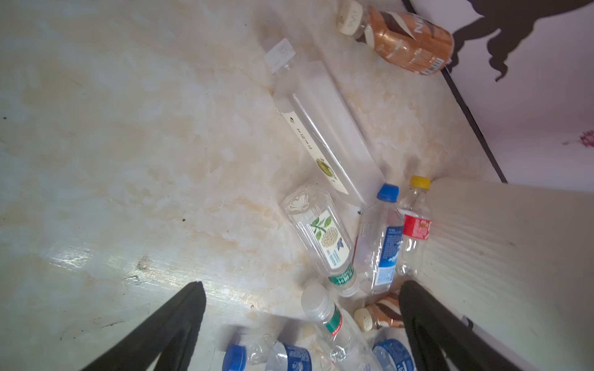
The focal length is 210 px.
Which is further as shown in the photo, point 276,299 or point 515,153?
point 515,153

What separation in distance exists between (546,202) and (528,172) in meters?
0.444

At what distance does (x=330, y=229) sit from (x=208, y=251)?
0.146 meters

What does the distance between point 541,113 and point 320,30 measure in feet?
1.621

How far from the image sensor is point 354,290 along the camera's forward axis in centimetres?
30.1

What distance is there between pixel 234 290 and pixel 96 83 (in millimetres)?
247

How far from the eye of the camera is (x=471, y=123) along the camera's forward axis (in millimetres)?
481

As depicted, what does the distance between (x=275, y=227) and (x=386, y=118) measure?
24.1cm

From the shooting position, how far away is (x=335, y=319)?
0.289m

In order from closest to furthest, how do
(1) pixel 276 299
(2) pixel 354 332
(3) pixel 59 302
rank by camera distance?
(3) pixel 59 302 → (1) pixel 276 299 → (2) pixel 354 332

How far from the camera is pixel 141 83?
0.192m

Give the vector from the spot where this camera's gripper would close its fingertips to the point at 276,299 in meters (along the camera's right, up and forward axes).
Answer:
(-0.034, -0.114, 0.203)

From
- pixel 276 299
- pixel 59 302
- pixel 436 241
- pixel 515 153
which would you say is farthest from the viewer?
pixel 515 153

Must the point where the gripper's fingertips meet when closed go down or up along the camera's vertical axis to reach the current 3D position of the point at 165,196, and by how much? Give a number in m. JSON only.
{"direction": "up", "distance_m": 0.031}

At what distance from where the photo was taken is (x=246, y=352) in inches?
10.37

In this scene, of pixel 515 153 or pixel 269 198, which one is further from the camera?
pixel 515 153

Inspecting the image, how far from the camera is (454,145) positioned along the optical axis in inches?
17.53

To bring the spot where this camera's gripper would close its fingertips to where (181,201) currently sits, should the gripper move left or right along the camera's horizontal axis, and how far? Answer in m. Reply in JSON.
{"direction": "left", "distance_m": 0.127}

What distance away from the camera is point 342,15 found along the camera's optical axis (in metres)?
0.258

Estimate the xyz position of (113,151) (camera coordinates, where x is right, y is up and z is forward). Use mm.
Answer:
(-172, 21, 190)

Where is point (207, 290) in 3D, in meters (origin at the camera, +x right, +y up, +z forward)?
(-0.112, -0.129, 0.250)

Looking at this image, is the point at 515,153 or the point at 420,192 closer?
the point at 420,192

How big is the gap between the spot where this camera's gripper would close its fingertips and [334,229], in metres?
0.161

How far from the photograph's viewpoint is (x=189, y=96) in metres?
0.210

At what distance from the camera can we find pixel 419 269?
1.274 ft

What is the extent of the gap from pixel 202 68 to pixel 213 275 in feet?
0.718

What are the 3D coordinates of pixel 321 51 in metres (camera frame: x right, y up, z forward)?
(0.028, 0.152, 0.270)
